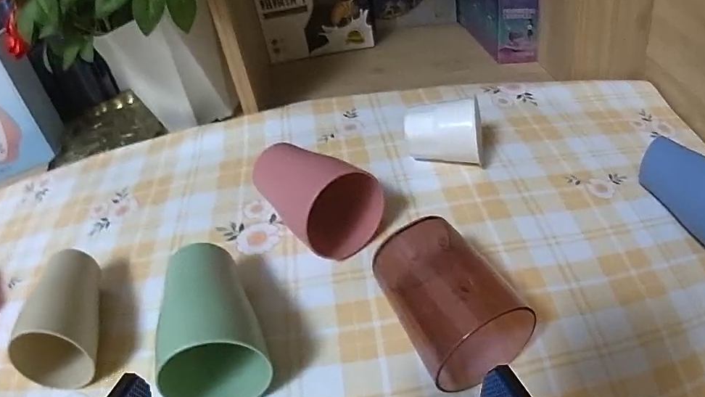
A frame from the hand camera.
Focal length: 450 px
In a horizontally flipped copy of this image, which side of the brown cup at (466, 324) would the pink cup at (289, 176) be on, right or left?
Right

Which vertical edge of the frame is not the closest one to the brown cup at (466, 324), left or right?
Left

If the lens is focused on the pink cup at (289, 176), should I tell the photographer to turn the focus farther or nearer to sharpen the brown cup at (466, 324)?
Nearer

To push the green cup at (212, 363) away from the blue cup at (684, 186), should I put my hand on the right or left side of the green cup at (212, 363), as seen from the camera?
Right

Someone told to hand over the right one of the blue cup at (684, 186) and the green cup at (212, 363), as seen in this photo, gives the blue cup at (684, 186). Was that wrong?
No

